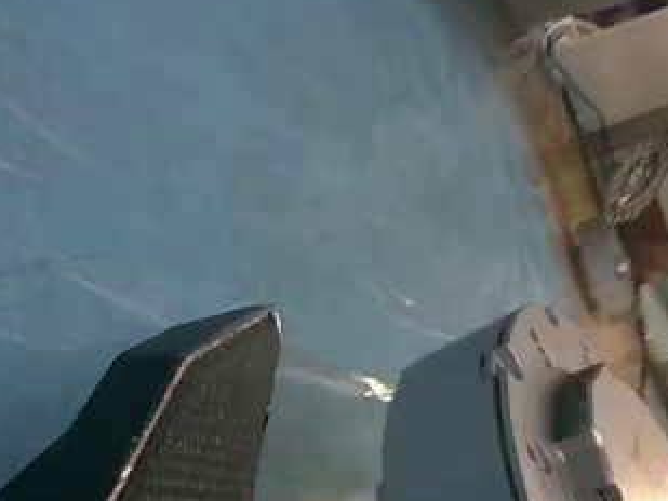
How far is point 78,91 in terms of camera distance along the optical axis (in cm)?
18.8

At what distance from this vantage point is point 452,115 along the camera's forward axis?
0.516 metres

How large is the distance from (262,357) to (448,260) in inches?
11.84

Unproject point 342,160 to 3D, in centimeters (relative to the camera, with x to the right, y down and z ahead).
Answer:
(0.4, -3.3, 31.7)

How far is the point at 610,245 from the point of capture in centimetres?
73.2

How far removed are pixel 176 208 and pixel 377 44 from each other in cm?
23.4

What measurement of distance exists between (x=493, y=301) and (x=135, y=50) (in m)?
0.283

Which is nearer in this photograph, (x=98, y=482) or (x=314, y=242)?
(x=98, y=482)

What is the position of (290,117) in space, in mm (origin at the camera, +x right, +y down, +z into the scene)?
(-13, -43, 287)

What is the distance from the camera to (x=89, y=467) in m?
0.069

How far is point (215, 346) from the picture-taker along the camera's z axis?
87mm

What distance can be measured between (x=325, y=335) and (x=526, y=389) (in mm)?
108

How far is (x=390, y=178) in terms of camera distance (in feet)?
1.184

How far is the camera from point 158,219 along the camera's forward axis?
19.8 centimetres

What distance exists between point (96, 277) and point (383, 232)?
17.1 centimetres

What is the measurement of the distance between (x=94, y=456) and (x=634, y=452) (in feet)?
0.402

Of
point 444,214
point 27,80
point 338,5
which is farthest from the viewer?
point 444,214

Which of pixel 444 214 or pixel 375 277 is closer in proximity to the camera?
pixel 375 277

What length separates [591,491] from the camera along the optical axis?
0.142 m

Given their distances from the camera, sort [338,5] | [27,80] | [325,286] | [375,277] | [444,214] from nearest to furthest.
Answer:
1. [27,80]
2. [325,286]
3. [375,277]
4. [338,5]
5. [444,214]

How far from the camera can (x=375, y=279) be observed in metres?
0.305

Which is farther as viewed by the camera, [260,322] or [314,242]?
[314,242]

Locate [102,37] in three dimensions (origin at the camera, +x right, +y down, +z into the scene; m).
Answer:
(-0.051, -0.048, 0.203)
